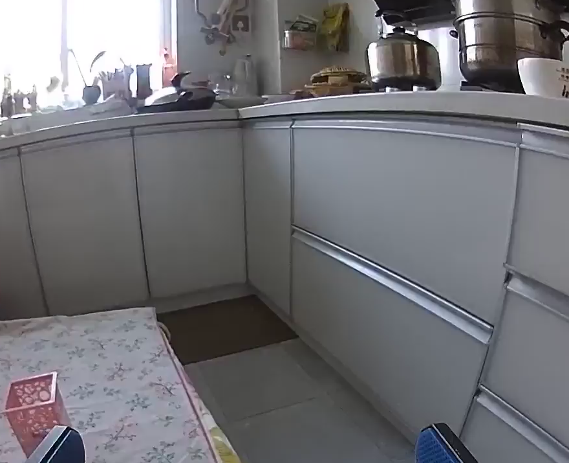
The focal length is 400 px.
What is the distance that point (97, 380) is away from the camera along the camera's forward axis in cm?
59.1

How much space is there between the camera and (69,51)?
160.9 cm

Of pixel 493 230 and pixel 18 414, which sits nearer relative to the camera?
pixel 18 414

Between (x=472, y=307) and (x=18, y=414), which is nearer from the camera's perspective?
(x=18, y=414)

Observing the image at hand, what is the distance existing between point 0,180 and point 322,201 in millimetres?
1043

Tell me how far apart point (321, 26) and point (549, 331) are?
5.322 ft

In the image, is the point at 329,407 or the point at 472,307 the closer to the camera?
the point at 472,307

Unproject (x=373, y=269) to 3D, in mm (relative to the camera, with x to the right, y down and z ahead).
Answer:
(200, 80, 881)

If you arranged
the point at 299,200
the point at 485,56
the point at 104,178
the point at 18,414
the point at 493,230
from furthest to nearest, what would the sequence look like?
the point at 104,178 > the point at 299,200 > the point at 485,56 > the point at 493,230 > the point at 18,414

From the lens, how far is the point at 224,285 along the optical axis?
5.199 ft

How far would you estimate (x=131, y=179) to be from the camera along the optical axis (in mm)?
1313

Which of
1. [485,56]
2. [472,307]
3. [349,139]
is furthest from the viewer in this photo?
[349,139]

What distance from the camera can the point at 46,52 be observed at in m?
1.56

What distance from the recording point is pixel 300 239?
1174mm

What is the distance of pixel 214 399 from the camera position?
1.01 meters

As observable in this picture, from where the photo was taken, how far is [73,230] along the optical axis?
4.097 feet

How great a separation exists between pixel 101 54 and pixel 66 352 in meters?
1.54

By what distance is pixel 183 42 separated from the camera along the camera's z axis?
178.5 centimetres

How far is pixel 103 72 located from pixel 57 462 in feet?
6.43

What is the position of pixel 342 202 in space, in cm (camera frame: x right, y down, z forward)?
(14.0, -7.3, 96.2)

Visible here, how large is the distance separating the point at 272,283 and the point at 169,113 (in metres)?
0.71

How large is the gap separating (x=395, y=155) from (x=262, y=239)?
74.8 cm

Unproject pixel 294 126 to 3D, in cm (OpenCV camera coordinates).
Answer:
(3.1, -30.0, 111.3)
